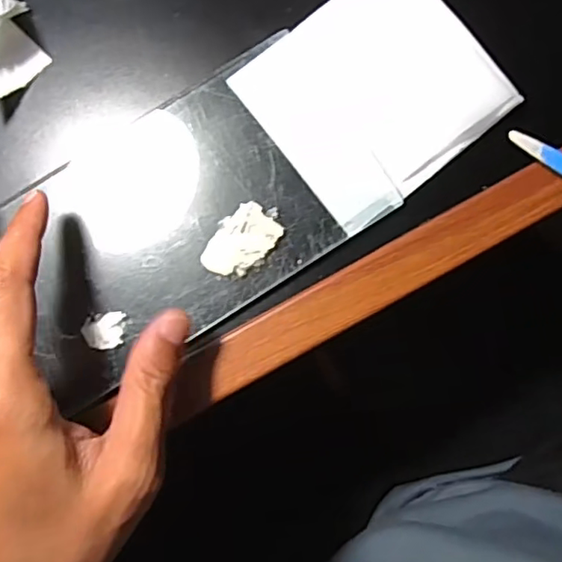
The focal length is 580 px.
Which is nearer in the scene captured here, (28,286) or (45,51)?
(28,286)

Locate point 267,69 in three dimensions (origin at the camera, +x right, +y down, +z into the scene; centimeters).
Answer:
(-0.6, -10.1, 26.9)

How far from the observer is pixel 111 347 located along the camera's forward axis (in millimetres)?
264

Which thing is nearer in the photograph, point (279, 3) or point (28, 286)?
point (28, 286)

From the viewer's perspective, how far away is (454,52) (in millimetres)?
264

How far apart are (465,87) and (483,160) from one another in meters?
0.041

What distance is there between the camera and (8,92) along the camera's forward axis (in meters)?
0.266

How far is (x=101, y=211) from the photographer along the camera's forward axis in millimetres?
267

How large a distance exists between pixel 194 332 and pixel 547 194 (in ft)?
0.564

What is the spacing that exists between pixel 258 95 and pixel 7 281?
0.454 ft

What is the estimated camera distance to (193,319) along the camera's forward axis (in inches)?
10.37

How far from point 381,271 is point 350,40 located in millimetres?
111

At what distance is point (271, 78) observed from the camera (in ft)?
0.881

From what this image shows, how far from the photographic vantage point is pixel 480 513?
40.1 centimetres

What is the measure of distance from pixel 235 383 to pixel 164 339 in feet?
0.150

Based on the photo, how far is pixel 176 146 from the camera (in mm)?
270

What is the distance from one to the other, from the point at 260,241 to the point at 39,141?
11.9cm

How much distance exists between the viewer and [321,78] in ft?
0.886

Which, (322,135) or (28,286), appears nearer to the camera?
(28,286)

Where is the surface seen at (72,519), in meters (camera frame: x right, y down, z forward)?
(-0.073, 0.082, 0.209)

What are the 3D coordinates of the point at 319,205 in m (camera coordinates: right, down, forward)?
(0.018, -0.036, 0.268)
